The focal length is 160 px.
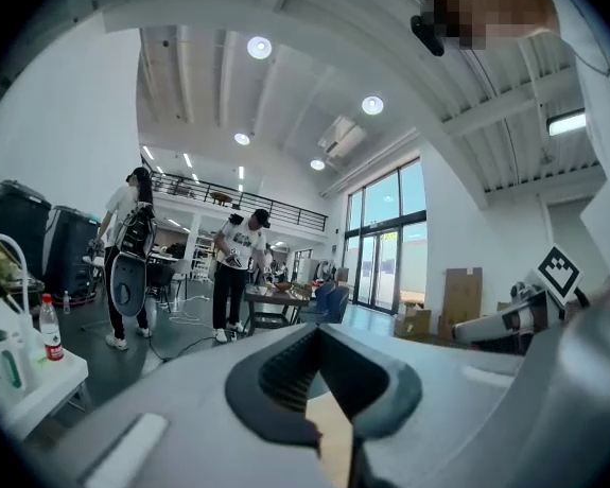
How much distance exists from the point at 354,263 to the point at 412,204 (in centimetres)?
269.8

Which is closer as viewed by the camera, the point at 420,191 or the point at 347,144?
the point at 420,191

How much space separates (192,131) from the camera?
5133mm

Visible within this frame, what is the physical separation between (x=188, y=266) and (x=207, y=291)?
162.8 cm

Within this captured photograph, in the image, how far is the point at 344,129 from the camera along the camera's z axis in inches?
163.05

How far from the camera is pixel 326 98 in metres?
3.844

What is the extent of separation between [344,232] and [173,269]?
5.451m

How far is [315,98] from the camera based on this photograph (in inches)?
154.68

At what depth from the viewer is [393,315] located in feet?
11.733

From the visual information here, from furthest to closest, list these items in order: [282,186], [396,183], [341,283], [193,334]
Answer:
[282,186]
[341,283]
[396,183]
[193,334]

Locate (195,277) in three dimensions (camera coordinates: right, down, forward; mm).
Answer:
(-3729, 1120, 4879)

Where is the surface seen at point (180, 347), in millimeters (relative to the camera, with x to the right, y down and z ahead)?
(-1212, 986, 1179)

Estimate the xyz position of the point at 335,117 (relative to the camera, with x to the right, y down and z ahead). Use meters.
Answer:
(0.951, -4.172, 4.415)

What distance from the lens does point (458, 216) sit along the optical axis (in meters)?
2.321

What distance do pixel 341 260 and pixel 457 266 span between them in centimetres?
403.3

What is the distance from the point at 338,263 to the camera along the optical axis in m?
5.964

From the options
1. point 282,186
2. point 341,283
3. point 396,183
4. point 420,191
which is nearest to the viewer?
point 420,191

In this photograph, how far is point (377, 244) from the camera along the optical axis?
15.299ft

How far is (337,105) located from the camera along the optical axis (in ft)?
13.076

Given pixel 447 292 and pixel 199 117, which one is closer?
pixel 447 292

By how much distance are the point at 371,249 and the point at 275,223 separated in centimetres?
364.4

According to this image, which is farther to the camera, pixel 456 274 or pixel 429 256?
pixel 429 256

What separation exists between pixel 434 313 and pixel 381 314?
4.977 feet
